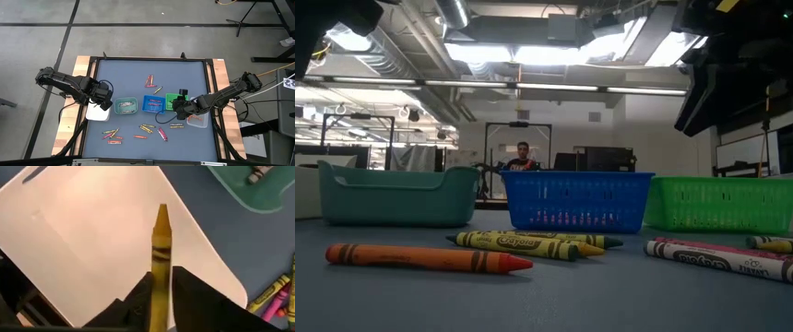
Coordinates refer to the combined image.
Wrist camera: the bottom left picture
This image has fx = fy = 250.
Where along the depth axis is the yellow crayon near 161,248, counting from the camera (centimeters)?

9.9 centimeters

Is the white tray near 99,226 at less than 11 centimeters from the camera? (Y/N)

N

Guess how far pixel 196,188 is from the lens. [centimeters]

25.2 centimeters

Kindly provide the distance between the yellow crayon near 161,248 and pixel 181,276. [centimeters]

1.3 centimeters

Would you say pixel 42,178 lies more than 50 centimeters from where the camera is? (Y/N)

N

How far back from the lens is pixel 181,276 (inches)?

3.8 inches

